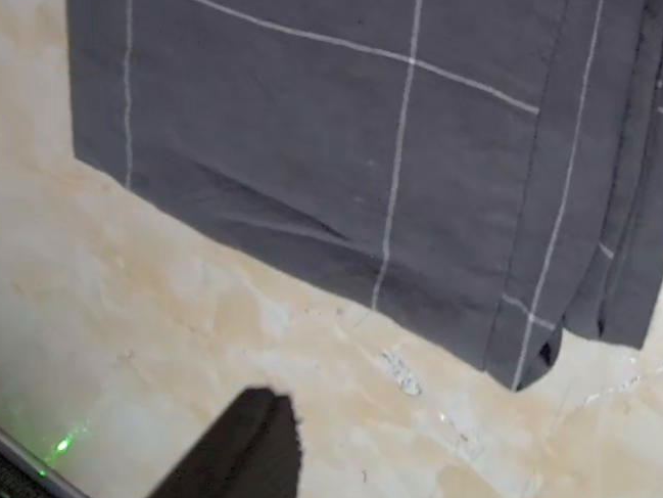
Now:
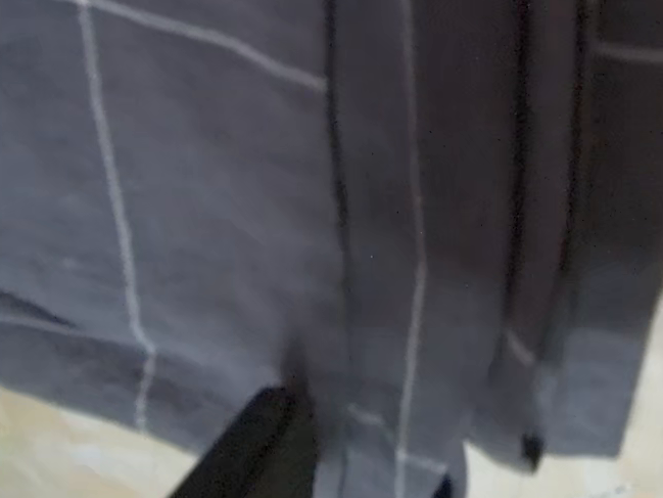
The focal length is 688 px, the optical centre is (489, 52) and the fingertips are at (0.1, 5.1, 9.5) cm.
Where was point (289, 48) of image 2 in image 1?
[523, 94]
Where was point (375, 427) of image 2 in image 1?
[515, 306]
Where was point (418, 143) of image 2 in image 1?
[576, 143]
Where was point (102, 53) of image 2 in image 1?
[414, 88]
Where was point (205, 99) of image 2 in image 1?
[468, 115]
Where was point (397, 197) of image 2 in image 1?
[559, 170]
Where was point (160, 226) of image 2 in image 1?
[417, 183]
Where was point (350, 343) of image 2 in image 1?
[512, 253]
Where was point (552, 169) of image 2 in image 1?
[627, 166]
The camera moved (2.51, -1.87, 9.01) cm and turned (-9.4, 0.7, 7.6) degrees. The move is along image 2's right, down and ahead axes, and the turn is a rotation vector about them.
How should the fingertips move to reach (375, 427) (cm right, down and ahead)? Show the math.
Match in image 1: (515, 306)
Lens distortion: small
Corrected for the turn = (515, 306) rotated by (9.4, -0.7, -7.6) degrees = (530, 179)
Shift in y = 179 − 427 = -248 px
Pixels from centre = 179 − 52 = 127 px
Depth = (focal length × move down − pixels from centre × move ahead) ÷ shift = (688 × (-1.87) − 127 × 9.01) ÷ (-248) = (-1286.56 − 1144.27) ÷ (-248) = -2430.83 ÷ (-248) = 9.8 cm
Right of the camera ≈ -1.6 cm
Down from the camera ≈ 5.0 cm
From the fingertips = (right, down, depth) − fingertips = (-1.6, 5.0, 9.8) − (0.1, 5.1, 9.5) = (-1.7, -0.1, 0.3) cm
Would closing now pinch that exact spot? yes
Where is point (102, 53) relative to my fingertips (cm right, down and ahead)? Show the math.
Match in image 1: (414, 88)
Lens distortion: small
Corrected for the turn = (414, 88) rotated by (9.4, -0.7, -7.6) degrees = (403, -15)
Shift in x = 403 − 102 = 301 px
Pixels from centre = 403 − 489 = -86 px
Depth = (focal length × move right − pixels from centre × move ahead) ÷ shift = (688 × 2.51 − (-86) × 9.01) ÷ 301 = (1726.88 − (-774.86)) ÷ 301 = 2501.74 ÷ 301 = 8.3 cm
Right of the camera = (x − centre x) × depth ÷ focal length = (102 − 489) × 8.3 ÷ 688 = -4.7 cm
Down from the camera = (y − centre y) × depth ÷ focal length = (53 − 52) × 8.3 ÷ 688 = 0.0 cm
From the fingertips = (right, down, depth) − fingertips = (-4.7, 0.0, 8.3) − (0.1, 5.1, 9.5) = (-4.8, -5.1, -1.2) cm
Would closing now pinch that exact spot? no
